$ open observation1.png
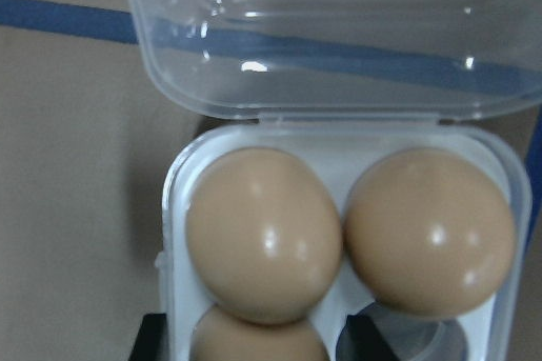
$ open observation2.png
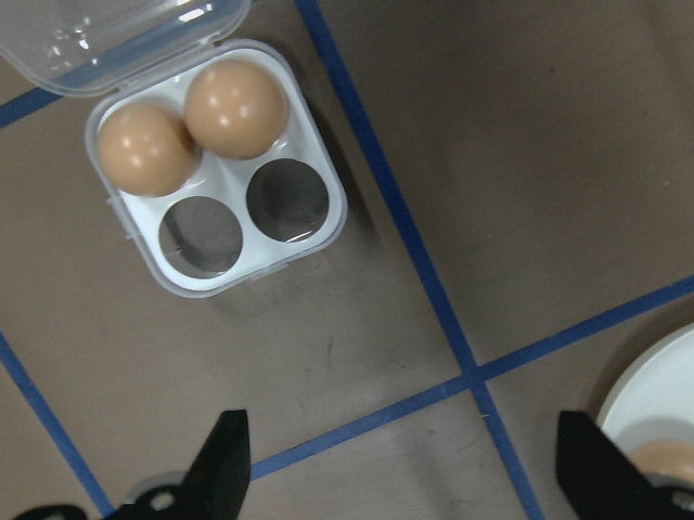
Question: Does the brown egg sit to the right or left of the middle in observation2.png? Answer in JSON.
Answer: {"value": "left"}

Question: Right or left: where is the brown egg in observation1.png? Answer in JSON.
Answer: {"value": "right"}

